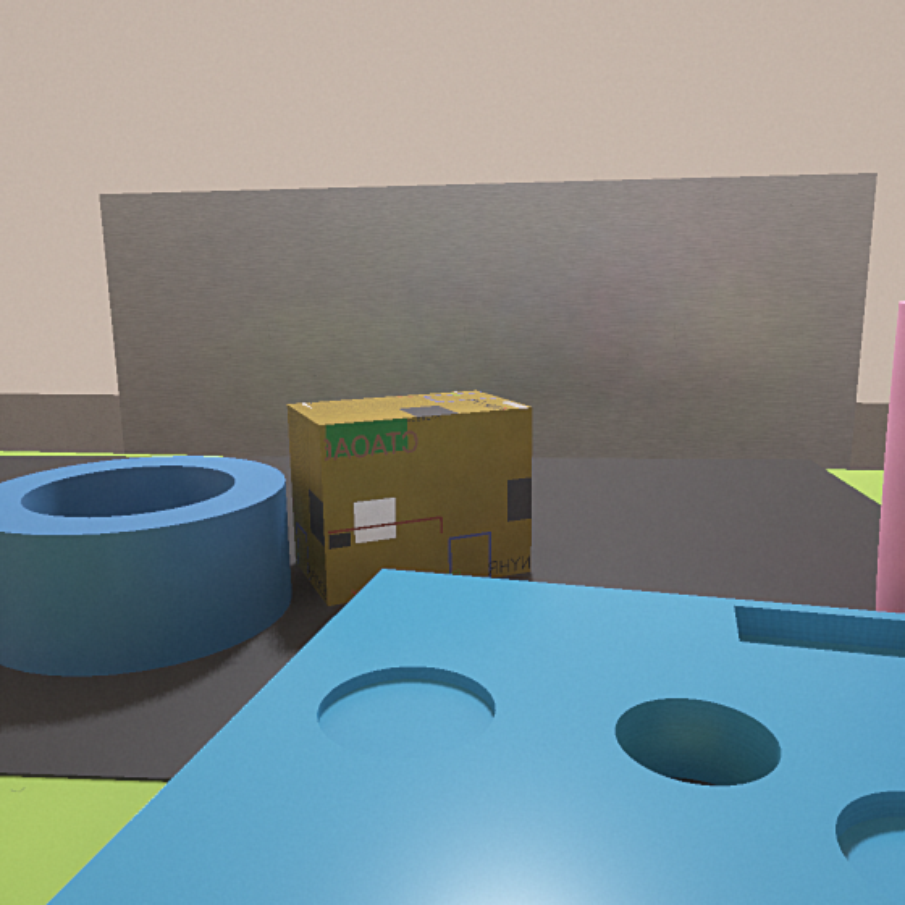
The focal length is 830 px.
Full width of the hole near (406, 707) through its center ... 4.4 centimetres
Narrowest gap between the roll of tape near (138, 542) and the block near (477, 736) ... 4.0 centimetres
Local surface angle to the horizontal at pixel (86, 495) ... 90 deg
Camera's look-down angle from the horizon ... 12 deg
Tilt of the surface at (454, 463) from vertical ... 0 deg
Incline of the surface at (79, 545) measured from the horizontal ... 90 deg
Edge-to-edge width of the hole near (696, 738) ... 3.6 centimetres
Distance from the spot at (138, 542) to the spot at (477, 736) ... 13.1 centimetres
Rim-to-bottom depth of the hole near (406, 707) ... 0.4 centimetres
